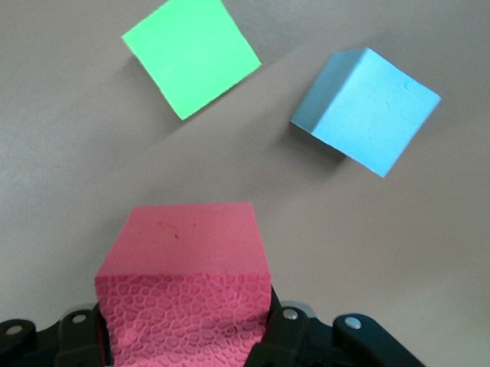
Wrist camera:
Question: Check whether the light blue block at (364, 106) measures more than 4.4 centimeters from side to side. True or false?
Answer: True

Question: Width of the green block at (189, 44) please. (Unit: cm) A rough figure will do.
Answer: 6 centimeters

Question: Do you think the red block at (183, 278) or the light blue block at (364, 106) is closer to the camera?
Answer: The red block

